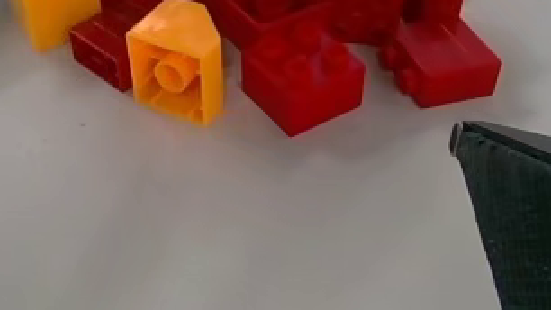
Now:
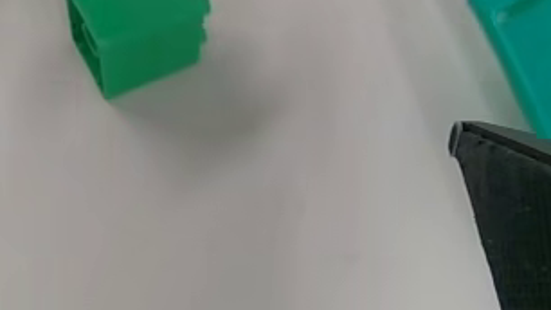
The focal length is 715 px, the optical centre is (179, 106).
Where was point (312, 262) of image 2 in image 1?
out of view
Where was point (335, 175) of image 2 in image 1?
out of view
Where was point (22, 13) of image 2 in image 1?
out of view
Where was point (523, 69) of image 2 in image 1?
out of view
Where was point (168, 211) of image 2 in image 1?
out of view
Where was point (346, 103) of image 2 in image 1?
out of view
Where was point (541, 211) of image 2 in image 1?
on the gripper
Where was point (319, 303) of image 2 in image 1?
out of view
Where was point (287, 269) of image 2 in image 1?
out of view
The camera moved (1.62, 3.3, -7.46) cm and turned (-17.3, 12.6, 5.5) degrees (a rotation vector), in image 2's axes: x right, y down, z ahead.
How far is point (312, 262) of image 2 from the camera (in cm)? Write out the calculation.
In image 1: out of view, so can't triangulate
Depth ≈ 21.3 cm
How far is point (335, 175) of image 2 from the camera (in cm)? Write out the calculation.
In image 1: out of view, so can't triangulate
Depth ≈ 22.8 cm
